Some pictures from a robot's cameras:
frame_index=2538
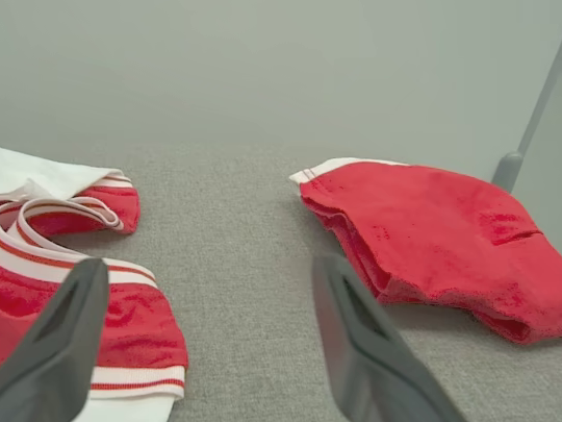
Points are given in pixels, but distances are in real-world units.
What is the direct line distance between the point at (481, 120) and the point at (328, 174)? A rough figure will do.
around 61 cm
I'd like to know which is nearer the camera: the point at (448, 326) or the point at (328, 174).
the point at (448, 326)
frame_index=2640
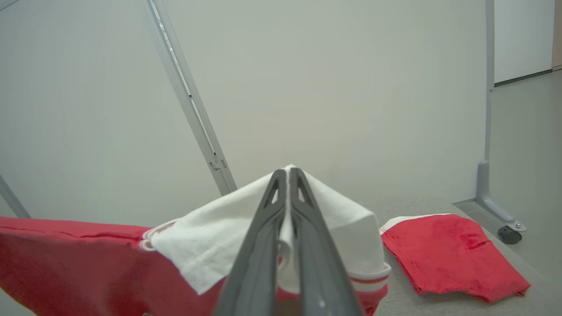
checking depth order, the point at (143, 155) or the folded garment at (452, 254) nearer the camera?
the folded garment at (452, 254)
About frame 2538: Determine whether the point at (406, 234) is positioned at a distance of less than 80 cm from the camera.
yes
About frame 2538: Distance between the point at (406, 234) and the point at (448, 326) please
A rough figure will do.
around 6 cm
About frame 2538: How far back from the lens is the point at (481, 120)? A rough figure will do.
around 91 cm
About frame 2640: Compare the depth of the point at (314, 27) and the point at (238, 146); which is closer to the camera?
the point at (314, 27)
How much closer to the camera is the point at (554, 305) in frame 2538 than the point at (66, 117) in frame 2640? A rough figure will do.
50 cm
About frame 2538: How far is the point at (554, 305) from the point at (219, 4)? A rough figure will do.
around 58 cm
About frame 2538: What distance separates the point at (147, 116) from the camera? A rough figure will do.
around 77 cm
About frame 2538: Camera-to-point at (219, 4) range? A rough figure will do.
around 71 cm
